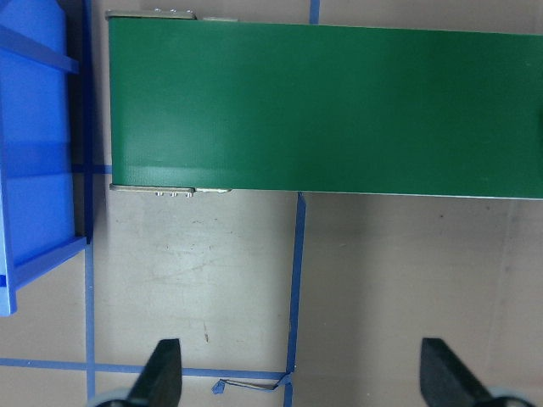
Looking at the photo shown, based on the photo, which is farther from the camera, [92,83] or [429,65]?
[92,83]

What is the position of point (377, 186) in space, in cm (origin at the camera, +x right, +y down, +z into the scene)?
(9.8, -1.8, 37.4)

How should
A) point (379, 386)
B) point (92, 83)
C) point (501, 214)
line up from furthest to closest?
point (379, 386) → point (501, 214) → point (92, 83)

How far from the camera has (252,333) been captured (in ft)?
1.536

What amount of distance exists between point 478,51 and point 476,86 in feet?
0.104

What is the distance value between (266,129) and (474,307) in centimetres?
32.7

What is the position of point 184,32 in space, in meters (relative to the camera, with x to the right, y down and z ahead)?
(-0.080, -0.154, 0.352)

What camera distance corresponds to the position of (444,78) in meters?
0.362

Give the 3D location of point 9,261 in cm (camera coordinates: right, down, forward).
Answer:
(-21.1, 4.5, 31.3)

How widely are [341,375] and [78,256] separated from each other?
34.1 centimetres

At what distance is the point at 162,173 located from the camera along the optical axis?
0.370 metres

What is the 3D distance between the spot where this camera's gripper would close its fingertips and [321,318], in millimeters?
319

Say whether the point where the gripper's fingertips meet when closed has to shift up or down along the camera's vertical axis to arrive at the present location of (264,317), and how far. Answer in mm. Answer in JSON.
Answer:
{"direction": "down", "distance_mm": 76}

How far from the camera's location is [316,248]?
454mm

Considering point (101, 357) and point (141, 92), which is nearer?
point (141, 92)

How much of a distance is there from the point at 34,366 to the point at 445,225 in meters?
0.514

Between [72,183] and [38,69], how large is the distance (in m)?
0.128

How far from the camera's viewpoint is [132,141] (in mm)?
365

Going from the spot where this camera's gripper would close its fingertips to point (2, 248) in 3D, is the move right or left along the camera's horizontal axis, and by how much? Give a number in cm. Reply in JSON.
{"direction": "left", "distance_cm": 22.4}

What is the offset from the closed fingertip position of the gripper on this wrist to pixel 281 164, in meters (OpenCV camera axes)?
(-0.005, -0.096, 0.210)

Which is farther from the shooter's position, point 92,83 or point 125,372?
point 125,372

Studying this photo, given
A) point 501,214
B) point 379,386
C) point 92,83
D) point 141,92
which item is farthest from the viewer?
point 379,386

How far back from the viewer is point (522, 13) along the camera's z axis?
419mm

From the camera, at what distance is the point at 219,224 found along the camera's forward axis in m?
0.449

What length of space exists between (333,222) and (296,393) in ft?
0.710

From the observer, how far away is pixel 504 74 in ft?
1.189

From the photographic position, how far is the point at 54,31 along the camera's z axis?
15.07 inches
